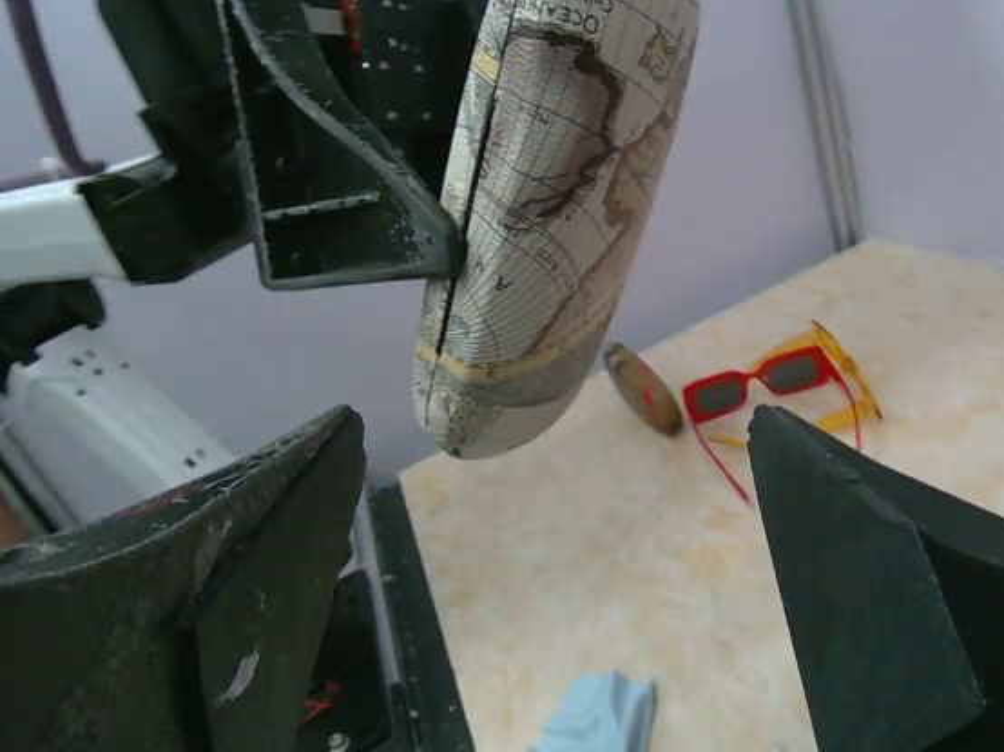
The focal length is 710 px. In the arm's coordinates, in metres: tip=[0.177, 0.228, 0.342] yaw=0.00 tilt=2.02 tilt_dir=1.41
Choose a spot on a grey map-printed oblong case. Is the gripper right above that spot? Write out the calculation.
Grey map-printed oblong case: pixel (577, 77)
Going straight down, the gripper lands: below the image
Gap right in the image ≈ 0.023 m
Gap up in the image ≈ 0.041 m
Image right, in the arm's axes = (cos(yaw), sin(yaw)) = (cos(0.00), sin(0.00)) = (1.000, 0.000)
Image up, in the arm's axes = (-sin(yaw), cos(yaw)) = (0.000, 1.000)
Move = gap right · image right + gap up · image up = 0.023 · (1.000, 0.000) + 0.041 · (0.000, 1.000) = (0.023, 0.041) m
Target = tip + move = (0.177, 0.228) + (0.023, 0.041) = (0.200, 0.269) m
Distance to move = √(0.023² + 0.041²) = 0.047 m
Lined up (within 0.02 m)? 0.047 ≥ 0.02, so no
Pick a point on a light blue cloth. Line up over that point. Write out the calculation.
Light blue cloth: pixel (606, 714)
Going straight down, the gripper lands: below the image
Gap right in the image ≈ -0.073 m
Gap up in the image ≈ 0.191 m
Image right, in the arm's axes = (cos(yaw), sin(yaw)) = (cos(0.00), sin(0.00)) = (1.000, 0.000)
Image up, in the arm's axes = (-sin(yaw), cos(yaw)) = (0.000, 1.000)
Move = gap right · image right + gap up · image up = -0.073 · (1.000, 0.000) + 0.191 · (0.000, 1.000) = (-0.073, 0.191) m
Target = tip + move = (0.177, 0.228) + (-0.073, 0.191) = (0.104, 0.419) m
Distance to move = √((-0.073)² + 0.191²) = 0.204 m
Lined up before the move (within 0.02 m)? 0.204 ≥ 0.02, so no
